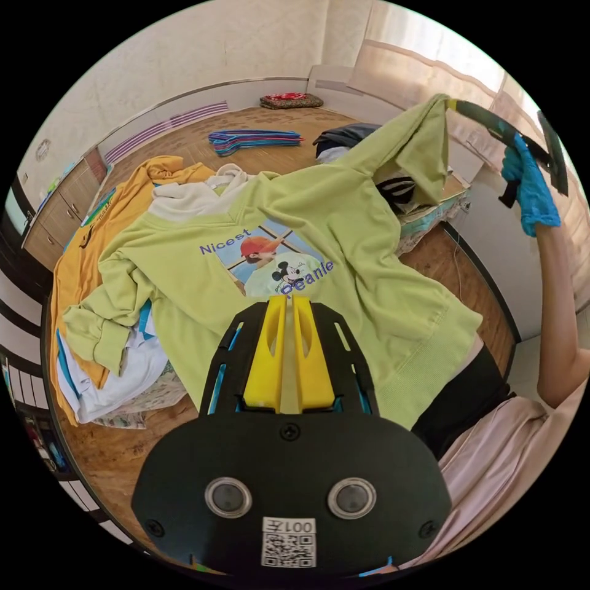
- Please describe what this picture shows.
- A fisheye view shows a gripper with yellow fingers in front of a light green sweatshirt bearing a cartoon print, while a blue-gloved hand holds a second tool near one sleeve and other clothes lie around it in a room with a wooden floor.
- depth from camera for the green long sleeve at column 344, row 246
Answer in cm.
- 31.5 centimeters
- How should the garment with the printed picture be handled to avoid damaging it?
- Grip the fabric gently and lift it evenly so that it does not stretch or snag.
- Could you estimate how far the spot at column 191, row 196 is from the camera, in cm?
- 32.6 centimeters
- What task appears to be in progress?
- Handling or folding laundry.
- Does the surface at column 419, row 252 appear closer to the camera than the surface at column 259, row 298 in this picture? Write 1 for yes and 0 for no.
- 0
